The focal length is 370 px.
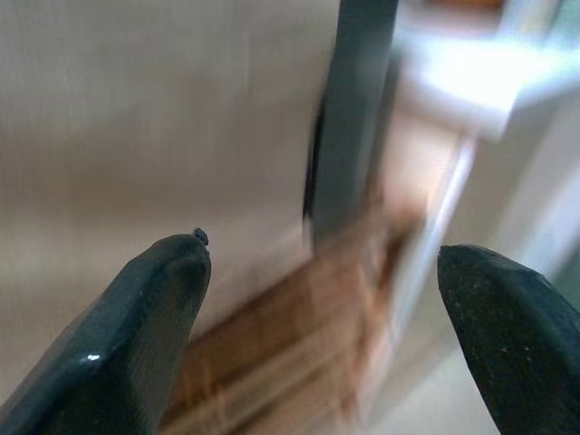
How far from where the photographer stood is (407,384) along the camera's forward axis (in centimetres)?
83.5

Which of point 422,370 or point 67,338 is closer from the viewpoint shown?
point 67,338

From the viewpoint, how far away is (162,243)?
9.3 centimetres

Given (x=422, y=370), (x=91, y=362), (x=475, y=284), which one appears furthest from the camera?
(x=422, y=370)

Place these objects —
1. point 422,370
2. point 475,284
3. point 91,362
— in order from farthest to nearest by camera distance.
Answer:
1. point 422,370
2. point 475,284
3. point 91,362

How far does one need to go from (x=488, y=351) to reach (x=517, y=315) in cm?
1.4

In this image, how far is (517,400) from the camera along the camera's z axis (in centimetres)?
6.8

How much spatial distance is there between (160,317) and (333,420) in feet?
3.03

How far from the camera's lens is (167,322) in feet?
0.24

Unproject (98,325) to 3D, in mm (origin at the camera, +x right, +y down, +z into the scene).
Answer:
(-32, 18, 61)

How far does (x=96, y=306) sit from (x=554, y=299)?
82mm

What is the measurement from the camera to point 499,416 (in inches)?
2.95

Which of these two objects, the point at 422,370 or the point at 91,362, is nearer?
the point at 91,362

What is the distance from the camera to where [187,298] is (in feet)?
0.28

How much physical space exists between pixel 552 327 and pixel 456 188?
1.329 ft

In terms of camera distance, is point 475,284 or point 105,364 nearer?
point 105,364

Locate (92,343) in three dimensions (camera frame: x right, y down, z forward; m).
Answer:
(-0.031, 0.020, 0.058)

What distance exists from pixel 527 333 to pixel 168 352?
0.07 metres

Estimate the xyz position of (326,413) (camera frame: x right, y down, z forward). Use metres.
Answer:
(0.078, 0.448, 0.843)

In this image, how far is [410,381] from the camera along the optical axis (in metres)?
0.83

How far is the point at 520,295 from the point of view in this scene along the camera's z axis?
0.224 ft

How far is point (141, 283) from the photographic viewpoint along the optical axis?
6.8 cm
